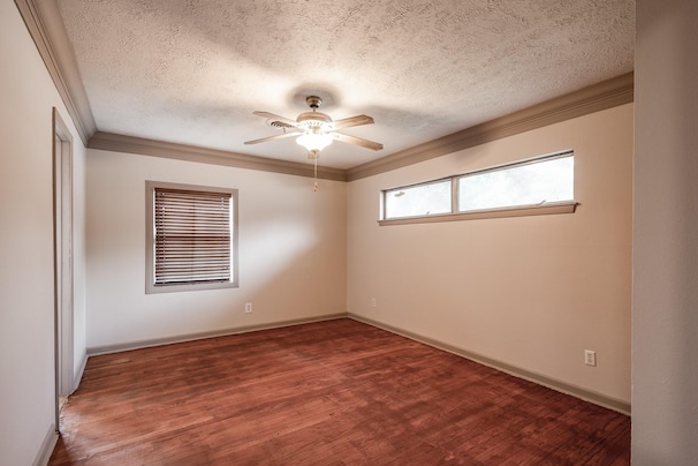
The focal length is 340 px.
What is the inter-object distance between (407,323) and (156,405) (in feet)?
9.53

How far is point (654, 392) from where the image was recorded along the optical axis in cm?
95

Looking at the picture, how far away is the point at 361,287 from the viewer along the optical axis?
5355mm

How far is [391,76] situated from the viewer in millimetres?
2517

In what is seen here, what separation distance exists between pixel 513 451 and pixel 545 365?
3.90 feet

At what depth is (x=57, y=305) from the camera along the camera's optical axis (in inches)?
88.8

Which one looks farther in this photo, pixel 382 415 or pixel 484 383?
pixel 484 383

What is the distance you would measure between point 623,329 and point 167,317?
465 cm

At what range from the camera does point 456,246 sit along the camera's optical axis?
3759 millimetres

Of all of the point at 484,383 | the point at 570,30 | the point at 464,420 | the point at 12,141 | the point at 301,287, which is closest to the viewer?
the point at 12,141

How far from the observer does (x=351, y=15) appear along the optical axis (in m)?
1.85

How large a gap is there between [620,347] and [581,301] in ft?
1.33

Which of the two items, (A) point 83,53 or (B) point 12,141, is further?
(A) point 83,53

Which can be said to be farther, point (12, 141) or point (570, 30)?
point (570, 30)

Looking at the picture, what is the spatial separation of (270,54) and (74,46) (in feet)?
4.01

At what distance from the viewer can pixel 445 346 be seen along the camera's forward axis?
12.7ft

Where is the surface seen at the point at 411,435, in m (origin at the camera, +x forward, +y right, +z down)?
(2.21, 0.42, 1.34)

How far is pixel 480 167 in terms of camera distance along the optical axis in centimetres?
354

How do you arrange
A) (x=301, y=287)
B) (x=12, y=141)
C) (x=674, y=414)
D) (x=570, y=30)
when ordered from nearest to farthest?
1. (x=674, y=414)
2. (x=12, y=141)
3. (x=570, y=30)
4. (x=301, y=287)

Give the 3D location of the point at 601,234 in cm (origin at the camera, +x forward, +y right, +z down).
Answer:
(258, 198, 2)

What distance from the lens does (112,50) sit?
7.28 ft

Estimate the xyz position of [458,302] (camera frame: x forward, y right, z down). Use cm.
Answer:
(373, 124, 78)

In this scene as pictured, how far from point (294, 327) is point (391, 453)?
3.18 m
